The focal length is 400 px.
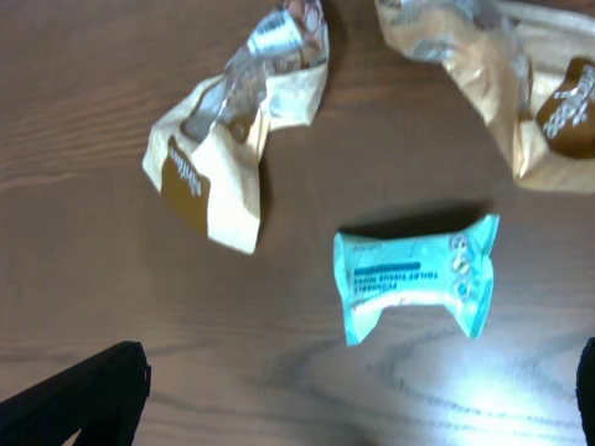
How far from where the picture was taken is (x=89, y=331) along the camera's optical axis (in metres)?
0.44

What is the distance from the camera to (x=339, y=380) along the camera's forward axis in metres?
0.34

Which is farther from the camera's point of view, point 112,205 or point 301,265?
point 112,205

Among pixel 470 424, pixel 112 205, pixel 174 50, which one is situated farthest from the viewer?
pixel 112 205

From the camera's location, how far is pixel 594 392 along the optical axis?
0.259 ft

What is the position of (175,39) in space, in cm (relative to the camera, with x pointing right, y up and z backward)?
(-11.4, 17.3, -39.0)

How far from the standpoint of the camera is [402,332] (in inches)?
12.60

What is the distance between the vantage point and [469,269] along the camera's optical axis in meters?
0.26

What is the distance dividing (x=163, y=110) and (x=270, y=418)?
0.30m

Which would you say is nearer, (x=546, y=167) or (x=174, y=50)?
(x=546, y=167)

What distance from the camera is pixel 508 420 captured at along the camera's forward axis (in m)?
0.29

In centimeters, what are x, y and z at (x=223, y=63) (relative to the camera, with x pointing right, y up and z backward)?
(-6.6, 14.4, -37.2)

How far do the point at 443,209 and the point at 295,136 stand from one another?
0.453ft

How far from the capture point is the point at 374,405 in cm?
33.1

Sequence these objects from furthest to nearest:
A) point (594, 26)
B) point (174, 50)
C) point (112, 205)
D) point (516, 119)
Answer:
1. point (112, 205)
2. point (174, 50)
3. point (594, 26)
4. point (516, 119)

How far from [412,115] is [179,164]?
0.19 meters

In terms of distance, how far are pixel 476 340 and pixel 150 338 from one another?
306 millimetres

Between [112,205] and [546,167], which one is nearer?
[546,167]

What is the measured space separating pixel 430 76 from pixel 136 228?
308 millimetres

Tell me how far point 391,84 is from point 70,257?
1.216 feet

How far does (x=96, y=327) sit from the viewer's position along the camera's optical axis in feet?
1.44

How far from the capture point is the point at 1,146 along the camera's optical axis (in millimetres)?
480

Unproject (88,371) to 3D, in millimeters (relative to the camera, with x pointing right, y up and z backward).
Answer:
(-40, -28, -81)
